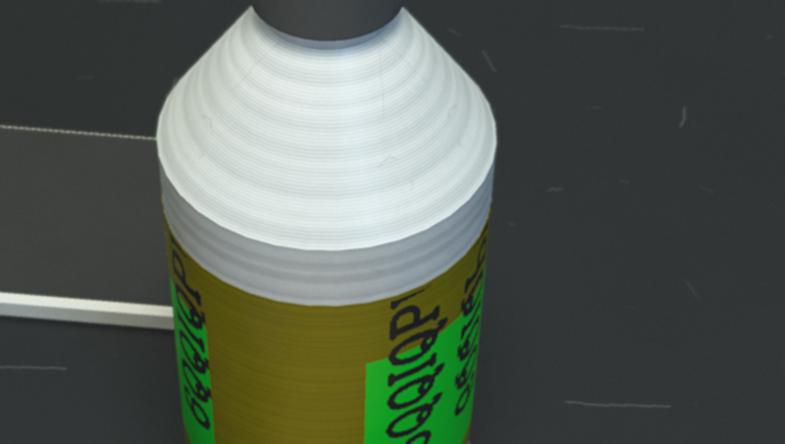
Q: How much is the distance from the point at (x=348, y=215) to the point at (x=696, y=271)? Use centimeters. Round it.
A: About 18cm
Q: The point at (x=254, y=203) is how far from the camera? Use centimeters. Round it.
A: About 33cm
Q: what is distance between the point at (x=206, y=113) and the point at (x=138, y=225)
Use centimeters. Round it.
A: About 15cm
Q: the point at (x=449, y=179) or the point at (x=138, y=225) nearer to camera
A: The point at (x=449, y=179)
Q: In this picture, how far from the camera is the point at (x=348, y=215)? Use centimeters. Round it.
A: About 33cm
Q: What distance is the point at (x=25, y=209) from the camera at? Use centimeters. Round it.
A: About 48cm
